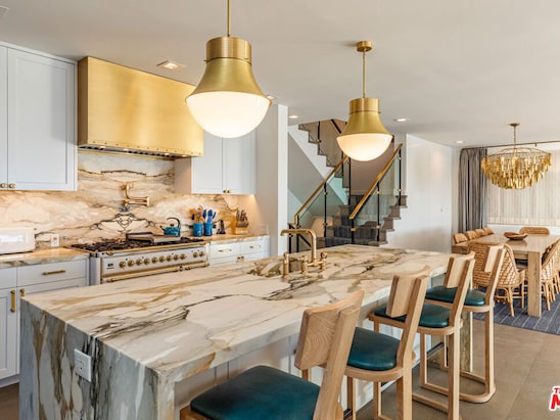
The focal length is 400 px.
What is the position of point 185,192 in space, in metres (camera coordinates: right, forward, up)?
(-1.08, 4.49, 0.20)

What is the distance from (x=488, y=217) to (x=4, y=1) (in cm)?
936

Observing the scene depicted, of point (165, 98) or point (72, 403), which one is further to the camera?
point (165, 98)

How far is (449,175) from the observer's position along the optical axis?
9261 millimetres

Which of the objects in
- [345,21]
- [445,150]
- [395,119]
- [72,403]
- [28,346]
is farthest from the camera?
[445,150]

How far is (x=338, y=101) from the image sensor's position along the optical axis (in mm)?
4809

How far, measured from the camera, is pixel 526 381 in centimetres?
317

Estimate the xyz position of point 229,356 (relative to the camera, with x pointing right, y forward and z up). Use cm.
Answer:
(-16, 128, -47)

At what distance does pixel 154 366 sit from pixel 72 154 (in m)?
2.90

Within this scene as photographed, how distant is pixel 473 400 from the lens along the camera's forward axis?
283cm

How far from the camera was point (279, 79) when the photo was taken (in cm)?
392

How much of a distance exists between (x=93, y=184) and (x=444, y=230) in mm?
7496

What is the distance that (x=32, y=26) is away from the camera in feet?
8.93

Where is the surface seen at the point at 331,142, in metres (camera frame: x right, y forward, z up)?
(0.99, 7.68, 1.30)

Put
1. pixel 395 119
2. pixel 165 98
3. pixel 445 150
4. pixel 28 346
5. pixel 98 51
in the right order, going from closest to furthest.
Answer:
1. pixel 28 346
2. pixel 98 51
3. pixel 165 98
4. pixel 395 119
5. pixel 445 150

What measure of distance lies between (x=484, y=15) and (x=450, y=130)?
14.8ft

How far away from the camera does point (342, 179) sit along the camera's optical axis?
758cm

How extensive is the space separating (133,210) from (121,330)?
308cm

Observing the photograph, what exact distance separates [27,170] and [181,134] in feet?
4.69

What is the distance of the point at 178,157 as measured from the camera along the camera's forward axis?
4491mm

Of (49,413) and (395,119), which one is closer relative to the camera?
(49,413)

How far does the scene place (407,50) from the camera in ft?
10.6

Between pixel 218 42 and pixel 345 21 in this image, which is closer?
pixel 218 42
